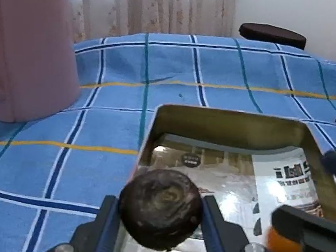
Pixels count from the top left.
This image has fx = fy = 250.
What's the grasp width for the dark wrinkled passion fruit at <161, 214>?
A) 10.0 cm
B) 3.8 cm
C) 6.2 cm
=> B) 3.8 cm
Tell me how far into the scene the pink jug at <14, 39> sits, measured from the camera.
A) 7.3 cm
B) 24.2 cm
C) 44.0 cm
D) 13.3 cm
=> B) 24.2 cm
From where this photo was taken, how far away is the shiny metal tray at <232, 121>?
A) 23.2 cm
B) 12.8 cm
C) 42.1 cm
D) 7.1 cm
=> A) 23.2 cm
